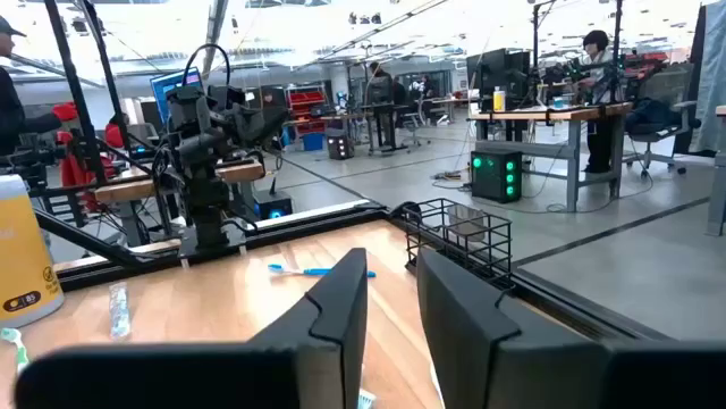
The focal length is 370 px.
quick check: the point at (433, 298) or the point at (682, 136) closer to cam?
point at (433, 298)
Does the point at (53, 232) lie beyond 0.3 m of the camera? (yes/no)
Yes
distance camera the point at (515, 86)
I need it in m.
3.60
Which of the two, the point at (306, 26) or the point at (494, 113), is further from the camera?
point at (306, 26)
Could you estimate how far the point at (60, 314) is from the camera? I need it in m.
0.56
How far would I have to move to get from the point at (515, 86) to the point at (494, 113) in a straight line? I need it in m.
0.32
